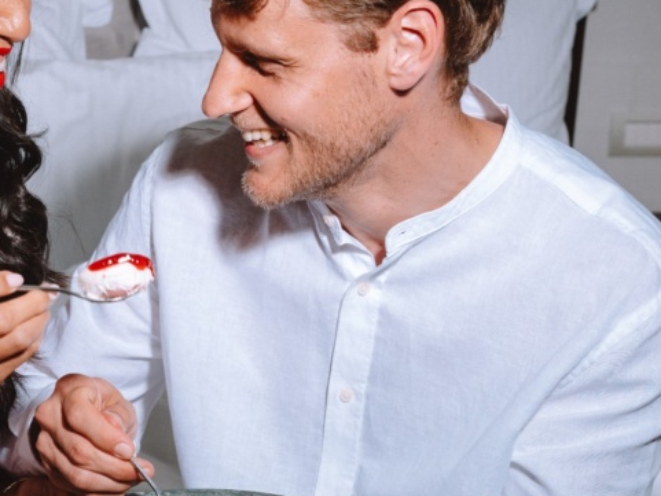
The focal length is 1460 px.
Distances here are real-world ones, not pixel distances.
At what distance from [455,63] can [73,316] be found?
1.71 feet

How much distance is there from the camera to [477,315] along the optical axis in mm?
1477

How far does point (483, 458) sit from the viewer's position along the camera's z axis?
1.44 m

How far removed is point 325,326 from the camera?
156 centimetres

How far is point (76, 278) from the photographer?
122 centimetres

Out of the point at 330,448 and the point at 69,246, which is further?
the point at 69,246

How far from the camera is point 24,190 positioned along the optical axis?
64.6 inches

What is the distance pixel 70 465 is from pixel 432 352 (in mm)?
398

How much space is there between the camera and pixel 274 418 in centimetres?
160

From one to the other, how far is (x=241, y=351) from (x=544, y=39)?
1.40 metres

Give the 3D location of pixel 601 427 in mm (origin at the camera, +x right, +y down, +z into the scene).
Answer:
(250, 168, 1409)

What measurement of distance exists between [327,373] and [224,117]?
355 millimetres

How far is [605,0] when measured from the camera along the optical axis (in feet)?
10.6

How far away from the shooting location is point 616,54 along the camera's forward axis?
10.8ft

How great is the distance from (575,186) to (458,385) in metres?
0.23

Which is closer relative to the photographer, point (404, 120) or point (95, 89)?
point (404, 120)

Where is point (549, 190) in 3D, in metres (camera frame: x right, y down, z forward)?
(0.21, -0.06, 1.49)

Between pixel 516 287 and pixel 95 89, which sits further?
pixel 95 89

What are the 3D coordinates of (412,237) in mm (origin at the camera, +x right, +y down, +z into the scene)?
(81, -11, 1482)

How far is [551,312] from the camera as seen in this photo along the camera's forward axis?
4.75ft

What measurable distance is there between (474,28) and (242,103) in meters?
0.24
